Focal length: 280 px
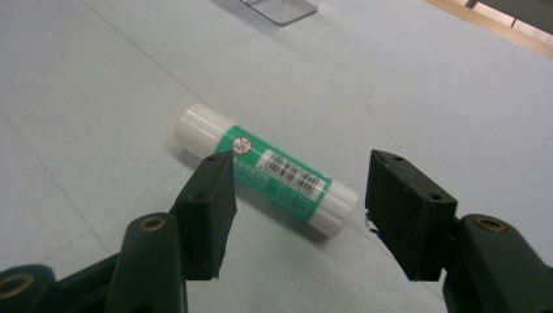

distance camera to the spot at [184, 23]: 23.6 cm
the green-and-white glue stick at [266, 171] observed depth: 13.5 cm
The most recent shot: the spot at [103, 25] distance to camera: 22.0 cm
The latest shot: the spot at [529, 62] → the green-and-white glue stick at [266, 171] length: 30.9 cm
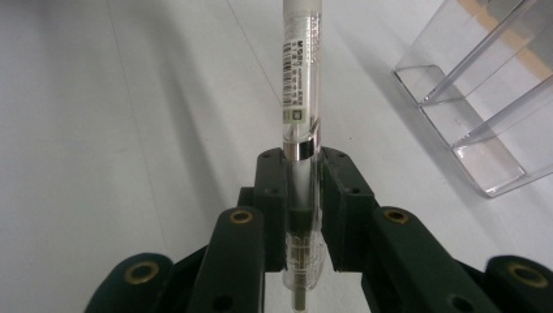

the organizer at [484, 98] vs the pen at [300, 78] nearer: the pen
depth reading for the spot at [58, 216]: 12.9 cm
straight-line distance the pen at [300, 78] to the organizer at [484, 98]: 15.9 cm
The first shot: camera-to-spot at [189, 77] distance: 20.0 cm
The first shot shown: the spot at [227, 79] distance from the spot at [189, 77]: 2.6 cm
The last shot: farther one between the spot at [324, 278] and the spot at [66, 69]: the spot at [66, 69]
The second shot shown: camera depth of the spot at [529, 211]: 20.0 cm
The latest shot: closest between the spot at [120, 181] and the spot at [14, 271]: the spot at [14, 271]
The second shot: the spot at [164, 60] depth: 19.0 cm
